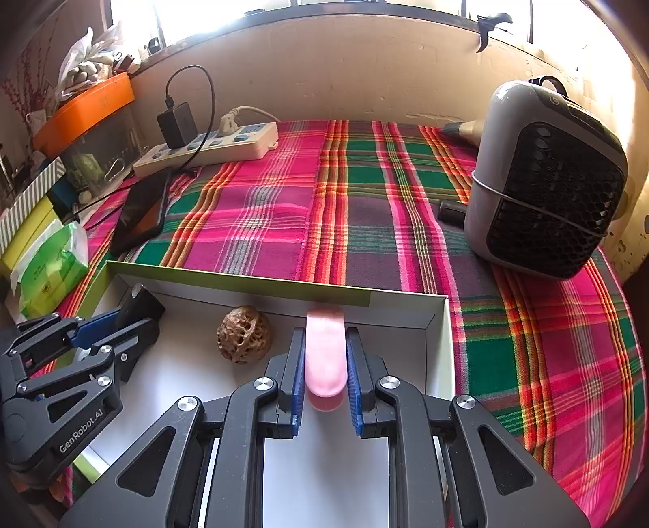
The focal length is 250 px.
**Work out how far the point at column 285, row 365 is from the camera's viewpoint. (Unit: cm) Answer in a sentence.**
Looking through the camera, the point at column 285, row 365 is about 9.0 cm away.

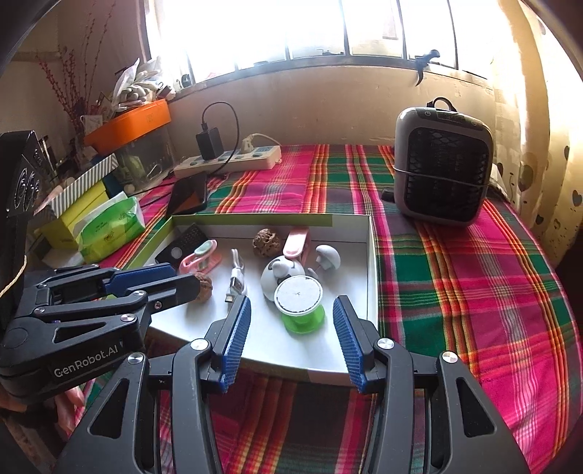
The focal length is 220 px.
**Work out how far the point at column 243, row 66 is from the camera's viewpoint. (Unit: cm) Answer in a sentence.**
Looking through the camera, the point at column 243, row 66 is about 43.1 cm away.

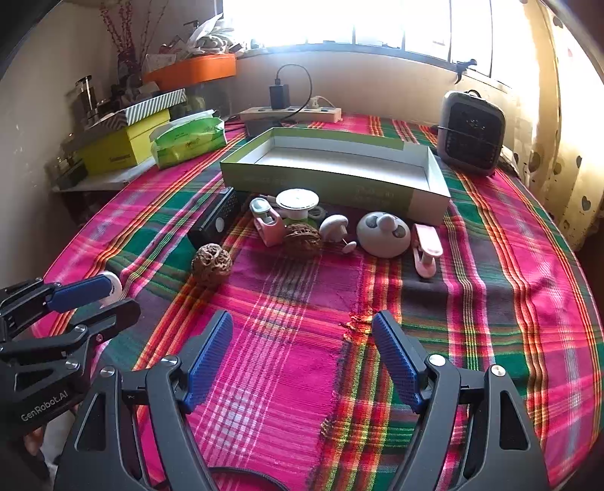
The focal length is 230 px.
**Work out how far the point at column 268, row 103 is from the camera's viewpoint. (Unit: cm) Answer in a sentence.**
Looking through the camera, the point at column 268, row 103 is about 61.7 cm away.

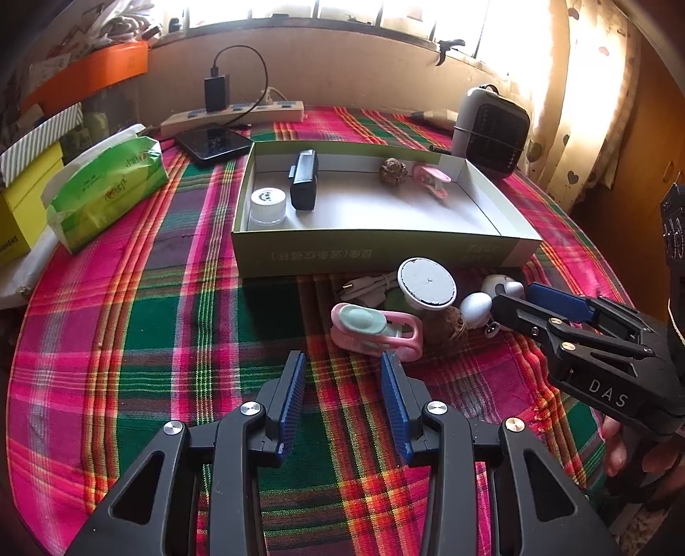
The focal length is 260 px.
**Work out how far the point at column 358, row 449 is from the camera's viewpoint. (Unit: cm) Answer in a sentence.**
Looking through the camera, the point at column 358, row 449 is about 10.6 cm away.

